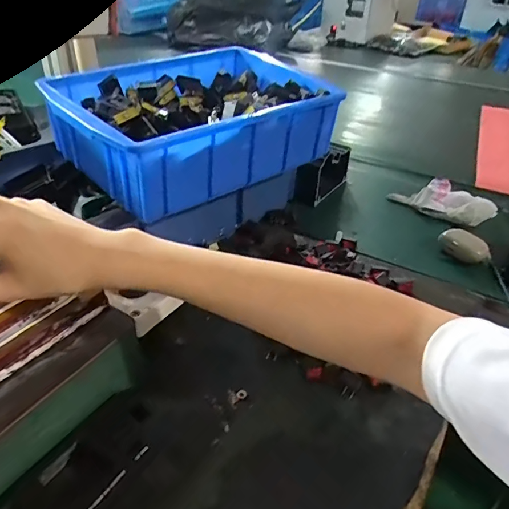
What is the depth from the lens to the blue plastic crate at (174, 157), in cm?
53.7
